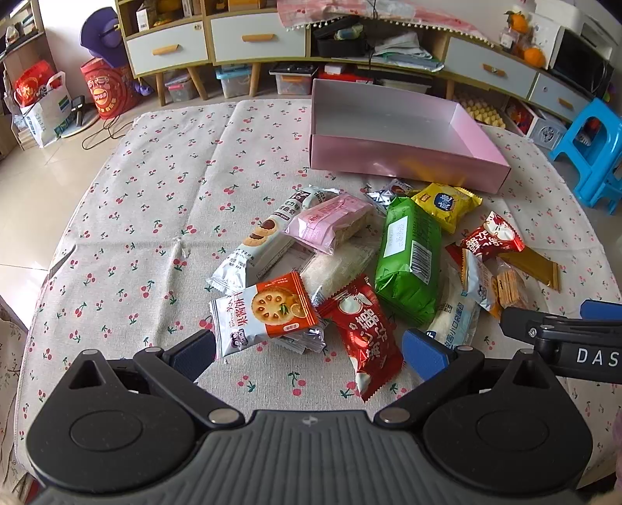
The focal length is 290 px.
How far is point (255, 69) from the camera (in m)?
0.96
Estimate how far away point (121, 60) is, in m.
0.84
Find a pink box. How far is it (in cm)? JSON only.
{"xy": [366, 128], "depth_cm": 37.9}
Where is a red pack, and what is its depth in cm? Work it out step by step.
Pixel: (353, 309)
Edge pixels: (345, 346), (388, 325)
Size in the image = √((388 - 345)² + (346 - 325)²) = 48 px
Real size ≈ 3.3 cm
Depth = focal length × real size / size in the image = 290 × 3.3 / 48 = 19.9 cm
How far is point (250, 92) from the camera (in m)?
1.06
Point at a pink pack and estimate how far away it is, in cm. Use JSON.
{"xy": [327, 225], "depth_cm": 21.7}
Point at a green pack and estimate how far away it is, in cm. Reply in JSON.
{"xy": [409, 263], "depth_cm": 20.5}
